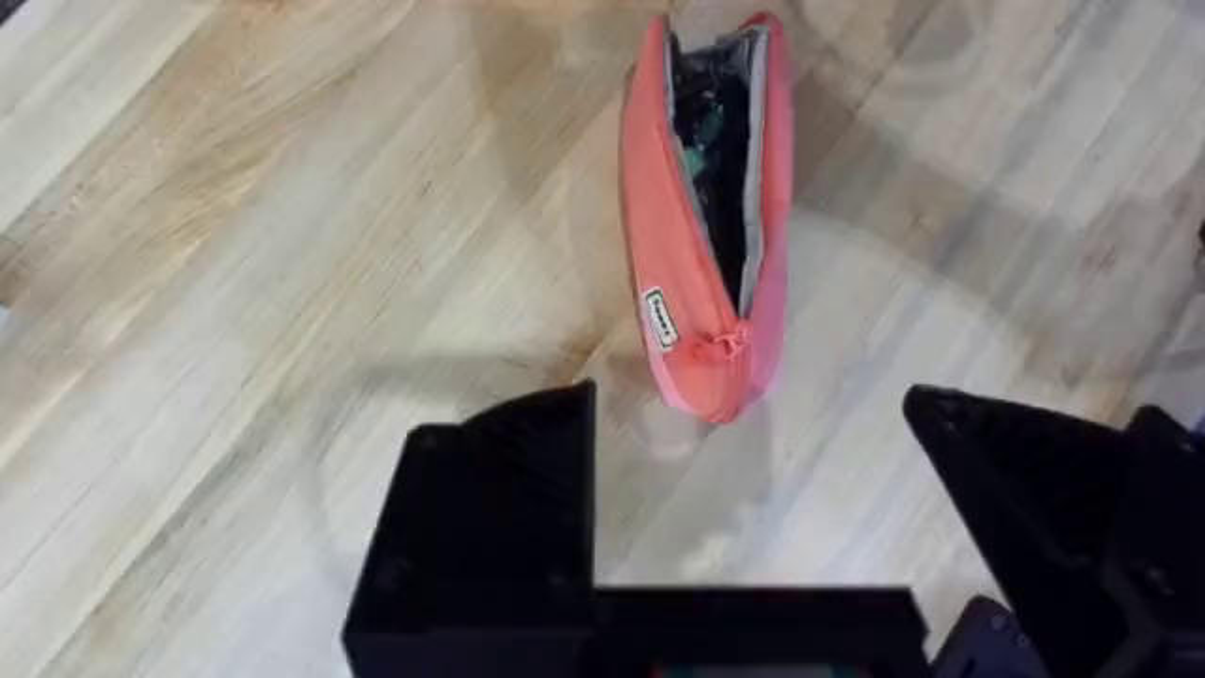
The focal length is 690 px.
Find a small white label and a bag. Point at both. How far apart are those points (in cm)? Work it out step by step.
Small white label: at (654, 300), depth ≈ 39.5 cm
Bag: at (705, 149), depth ≈ 42.2 cm
Offset in the image plane ≈ 10.0 cm
Depth offset = 42.2 - 39.5 = 2.7 cm
Total distance = √(offset in the image plane² + depth offset²) = √(10.0² + 2.7²) = 10.4 cm
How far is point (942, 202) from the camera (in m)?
0.465
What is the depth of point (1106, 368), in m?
0.465
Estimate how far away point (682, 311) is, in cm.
37.5
